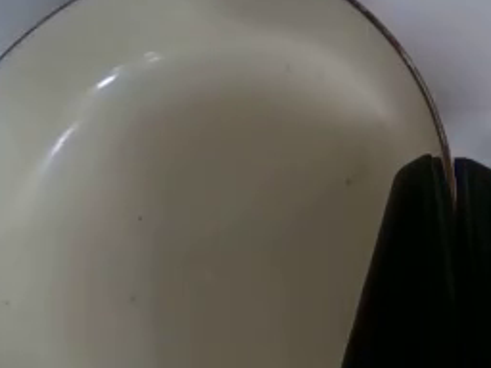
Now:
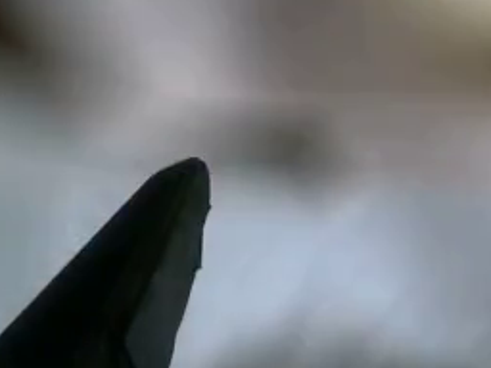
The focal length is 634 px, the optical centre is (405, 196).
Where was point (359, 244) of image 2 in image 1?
hidden
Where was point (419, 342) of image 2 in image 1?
out of view
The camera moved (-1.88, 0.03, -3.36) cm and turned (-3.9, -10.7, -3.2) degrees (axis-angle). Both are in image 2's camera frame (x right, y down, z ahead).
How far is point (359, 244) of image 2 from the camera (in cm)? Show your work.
In image 1: hidden, so can't triangulate
Estimated depth ≈ 68.9 cm
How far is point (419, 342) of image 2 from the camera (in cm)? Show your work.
In image 1: out of view, so can't triangulate
Estimated depth ≈ 66.8 cm
